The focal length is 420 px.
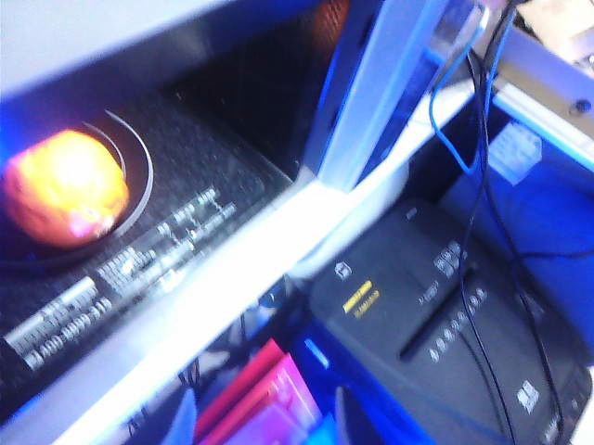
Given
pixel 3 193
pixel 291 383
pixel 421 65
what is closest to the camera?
pixel 3 193

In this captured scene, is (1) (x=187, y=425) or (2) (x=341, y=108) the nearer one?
(1) (x=187, y=425)

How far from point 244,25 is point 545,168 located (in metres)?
0.58

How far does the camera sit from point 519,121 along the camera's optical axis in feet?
1.97

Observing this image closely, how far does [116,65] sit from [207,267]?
0.742 ft

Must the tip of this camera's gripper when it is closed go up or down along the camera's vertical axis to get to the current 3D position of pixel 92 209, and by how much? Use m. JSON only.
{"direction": "up", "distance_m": 0.047}

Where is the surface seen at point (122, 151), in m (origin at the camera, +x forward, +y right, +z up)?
(0.341, -0.147, 0.058)

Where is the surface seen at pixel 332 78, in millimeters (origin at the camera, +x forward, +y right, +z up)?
(291, 19, 100)

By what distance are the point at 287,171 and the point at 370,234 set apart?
38.1cm

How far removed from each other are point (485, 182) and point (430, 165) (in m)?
0.12

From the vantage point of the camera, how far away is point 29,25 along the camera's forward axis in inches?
4.63

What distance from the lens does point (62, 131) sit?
13.5 centimetres

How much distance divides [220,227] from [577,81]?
1.654 feet

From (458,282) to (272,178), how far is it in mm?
466

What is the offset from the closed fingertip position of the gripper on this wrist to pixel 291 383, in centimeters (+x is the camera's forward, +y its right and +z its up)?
(47.0, -0.8, -17.6)

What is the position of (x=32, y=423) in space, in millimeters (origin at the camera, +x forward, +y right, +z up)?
(265, -172, -126)

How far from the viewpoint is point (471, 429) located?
59.9cm

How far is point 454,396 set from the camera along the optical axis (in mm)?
615

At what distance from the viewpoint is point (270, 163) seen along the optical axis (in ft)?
1.24

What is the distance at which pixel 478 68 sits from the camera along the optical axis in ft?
1.95

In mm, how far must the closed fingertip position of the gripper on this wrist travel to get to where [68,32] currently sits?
112

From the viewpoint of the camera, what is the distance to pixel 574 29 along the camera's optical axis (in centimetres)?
57.8

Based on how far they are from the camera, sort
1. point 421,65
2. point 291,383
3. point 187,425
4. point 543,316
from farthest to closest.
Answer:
1. point 543,316
2. point 291,383
3. point 421,65
4. point 187,425

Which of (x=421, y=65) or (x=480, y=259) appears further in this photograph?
(x=480, y=259)

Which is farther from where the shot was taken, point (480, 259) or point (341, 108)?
point (480, 259)

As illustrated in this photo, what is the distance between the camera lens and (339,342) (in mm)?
626

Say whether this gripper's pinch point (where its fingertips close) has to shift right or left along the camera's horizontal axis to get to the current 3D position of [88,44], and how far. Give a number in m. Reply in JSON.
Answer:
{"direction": "left", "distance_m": 0.052}
